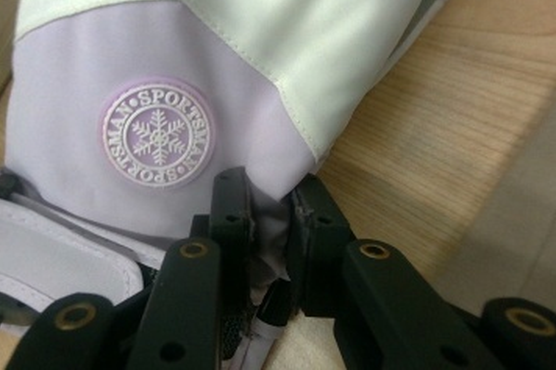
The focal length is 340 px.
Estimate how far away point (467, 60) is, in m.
0.115
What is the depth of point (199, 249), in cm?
7.2
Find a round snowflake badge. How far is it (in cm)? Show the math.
Pixel: (158, 136)
Edges: (103, 135), (211, 135)
Apparent span = 211 - 103 = 108 px
Real span: about 2.8 cm
Depth = focal length * real span / apparent span = 340 * 2.8 / 108 = 8.8 cm
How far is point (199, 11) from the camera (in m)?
0.081
